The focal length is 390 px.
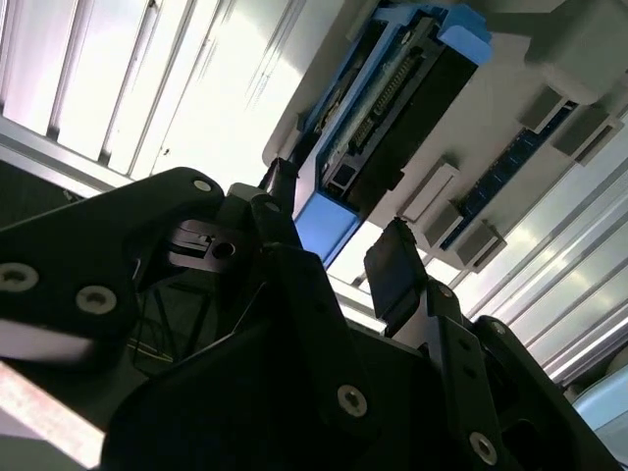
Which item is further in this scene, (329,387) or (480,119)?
(480,119)

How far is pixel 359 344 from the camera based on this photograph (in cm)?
8.7

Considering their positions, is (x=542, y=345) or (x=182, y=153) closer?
(x=182, y=153)

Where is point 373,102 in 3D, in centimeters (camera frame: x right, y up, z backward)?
(2.2, 4.7, -13.8)

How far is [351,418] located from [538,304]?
387 millimetres

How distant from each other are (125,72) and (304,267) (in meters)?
0.258

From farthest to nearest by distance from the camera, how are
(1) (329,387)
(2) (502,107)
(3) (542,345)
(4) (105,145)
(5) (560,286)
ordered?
(3) (542,345) > (5) (560,286) > (4) (105,145) > (2) (502,107) > (1) (329,387)

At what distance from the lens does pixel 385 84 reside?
134 millimetres

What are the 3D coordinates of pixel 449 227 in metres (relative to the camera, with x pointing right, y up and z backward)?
(0.106, 0.005, -0.300)

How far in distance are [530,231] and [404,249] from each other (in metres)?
0.257

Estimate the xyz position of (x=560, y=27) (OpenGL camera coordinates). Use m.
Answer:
(0.086, 0.071, -0.133)

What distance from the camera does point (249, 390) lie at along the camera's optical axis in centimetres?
6.7

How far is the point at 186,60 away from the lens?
0.270 m

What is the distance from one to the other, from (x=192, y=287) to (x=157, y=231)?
52.77 inches

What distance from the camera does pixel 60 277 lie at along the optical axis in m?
0.062

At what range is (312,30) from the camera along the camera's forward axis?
0.853ft

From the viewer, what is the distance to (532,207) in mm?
325

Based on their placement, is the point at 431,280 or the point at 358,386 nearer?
the point at 358,386

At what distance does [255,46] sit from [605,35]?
8.00 inches

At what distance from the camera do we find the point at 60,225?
0.071m

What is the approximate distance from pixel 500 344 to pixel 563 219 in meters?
0.281

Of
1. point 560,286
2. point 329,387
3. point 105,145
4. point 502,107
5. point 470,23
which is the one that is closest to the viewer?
point 329,387

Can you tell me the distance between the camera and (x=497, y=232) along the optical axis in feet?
1.052
